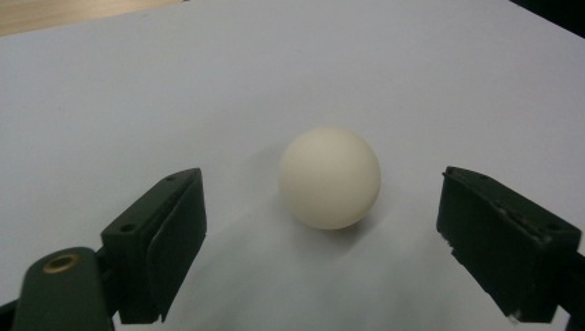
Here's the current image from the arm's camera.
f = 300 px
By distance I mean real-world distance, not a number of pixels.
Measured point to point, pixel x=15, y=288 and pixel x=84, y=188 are 1.7 in apart.
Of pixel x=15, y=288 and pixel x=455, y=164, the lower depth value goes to pixel x=15, y=288.
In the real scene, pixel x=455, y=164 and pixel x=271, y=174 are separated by 3.8 in, point to point.
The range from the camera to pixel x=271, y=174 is 5.6 in.
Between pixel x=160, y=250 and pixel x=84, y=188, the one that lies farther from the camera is pixel x=84, y=188.
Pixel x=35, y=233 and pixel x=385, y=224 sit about 5.6 in from each other.
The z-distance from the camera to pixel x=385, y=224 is 5.2 in.
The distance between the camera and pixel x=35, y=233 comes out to 4.5 in.
